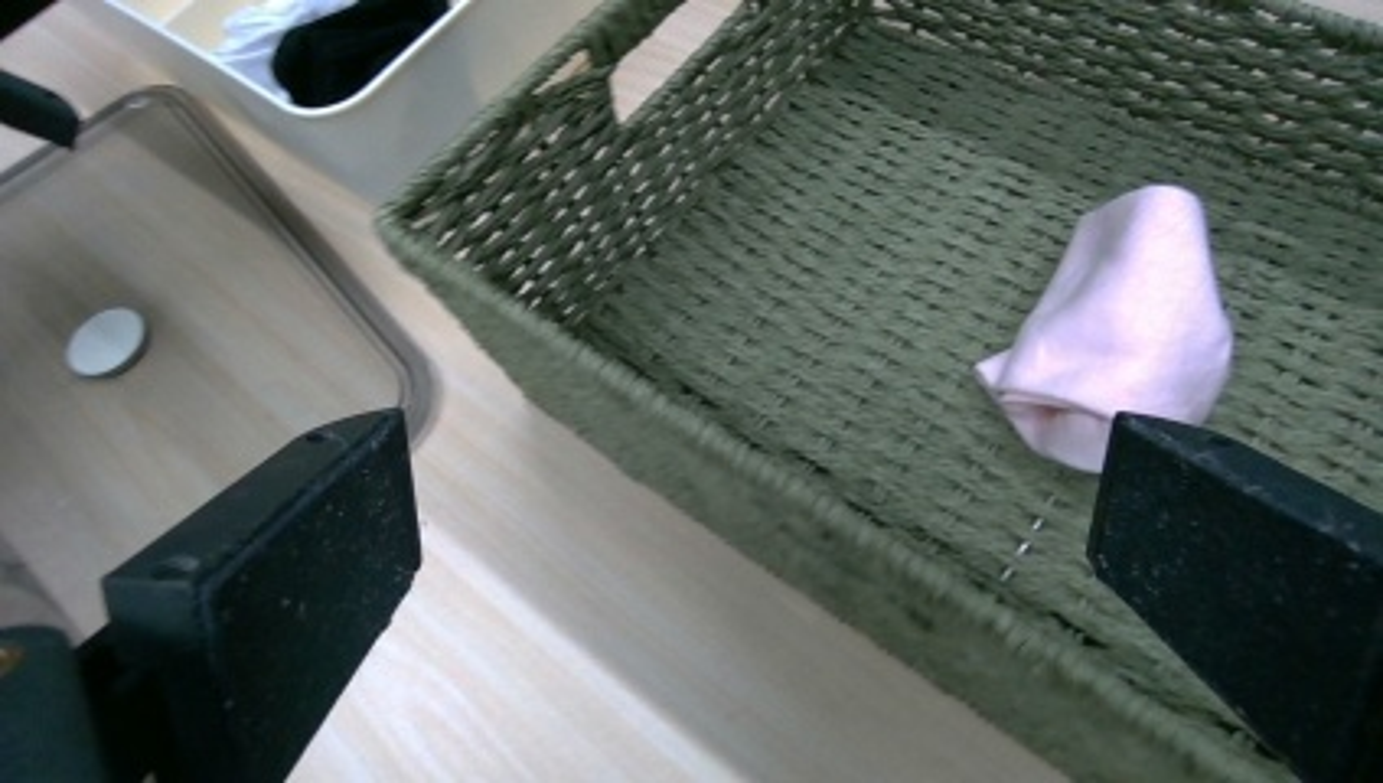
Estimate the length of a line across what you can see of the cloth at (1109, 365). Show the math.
Actual span ≈ 8.6 cm
Edges: (1047, 455), (1205, 231)
Span in pixels = √((1205 − 1047)² + (455 − 231)²) = 274 px
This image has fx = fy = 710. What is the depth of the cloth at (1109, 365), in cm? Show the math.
Depth = focal length × actual span / span in pixels = 710 × 8.6 / 274 = 22.3 cm
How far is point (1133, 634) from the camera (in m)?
0.227
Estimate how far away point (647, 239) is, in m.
0.304
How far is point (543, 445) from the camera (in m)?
0.286
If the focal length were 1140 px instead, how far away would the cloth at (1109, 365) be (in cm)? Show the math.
Depth = focal length × actual span / span in pixels = 1140 × 8.6 / 274 = 35.8 cm
